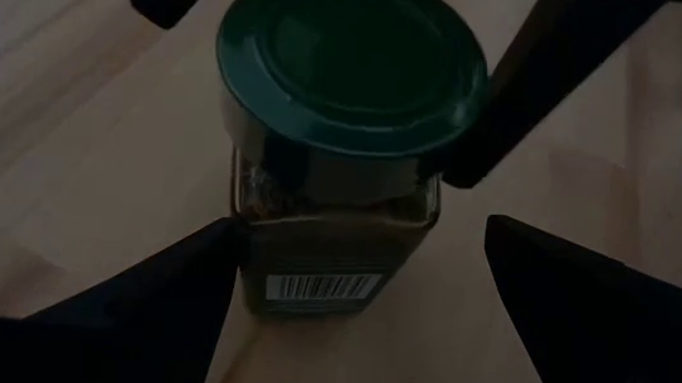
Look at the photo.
Prompt: Check the distance from my fingertips to the green-lidded spice jar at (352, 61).
Response: 5.7 centimeters

